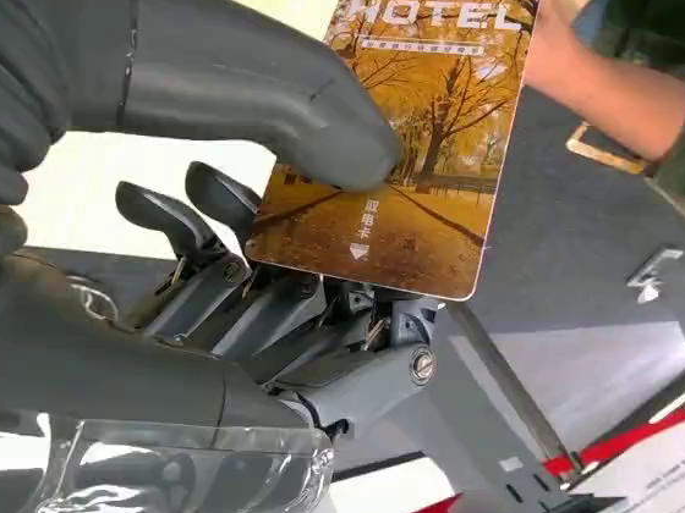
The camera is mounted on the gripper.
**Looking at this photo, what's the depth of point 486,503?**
About 45.1 inches from the camera.

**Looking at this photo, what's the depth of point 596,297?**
About 125.0 inches from the camera.

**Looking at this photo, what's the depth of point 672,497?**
About 230.7 inches from the camera.

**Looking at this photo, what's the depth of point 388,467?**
About 140.8 inches from the camera.

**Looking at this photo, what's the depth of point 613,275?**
About 120.2 inches from the camera.

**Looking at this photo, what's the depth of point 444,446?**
About 49.5 inches from the camera.

